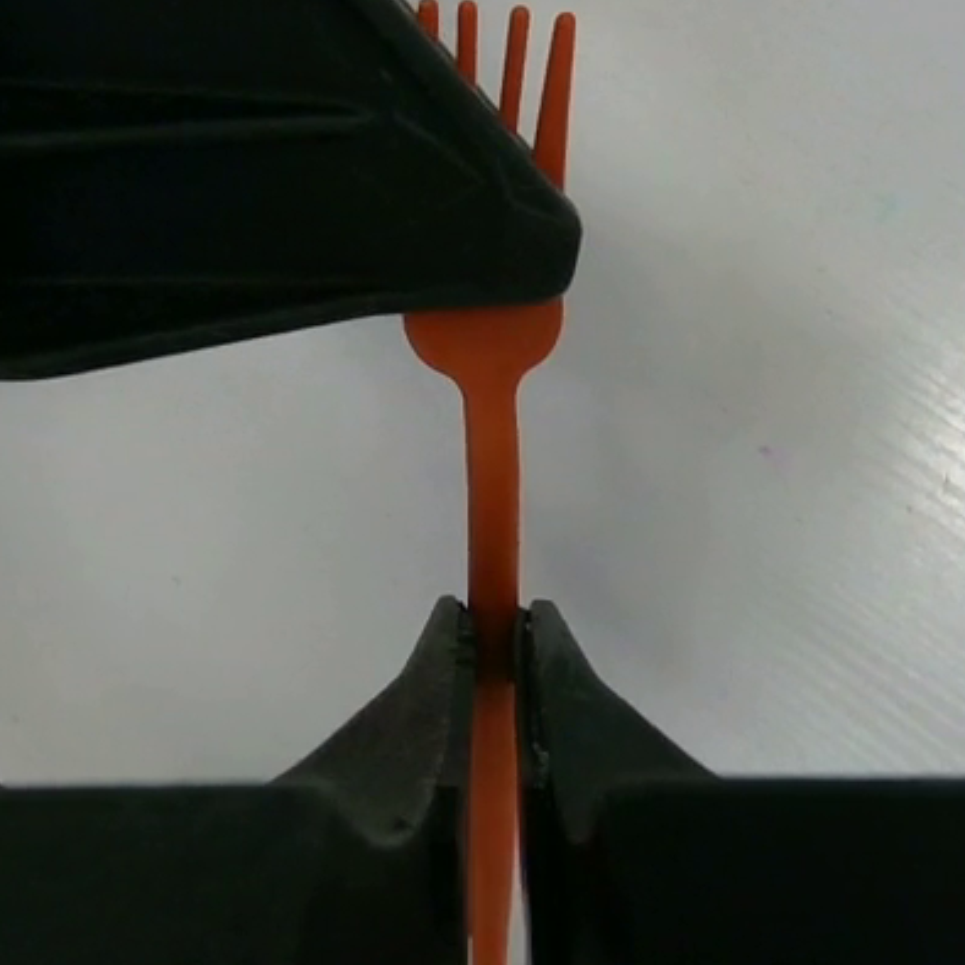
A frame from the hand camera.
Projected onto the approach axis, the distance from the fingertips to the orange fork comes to 1.8 centimeters.
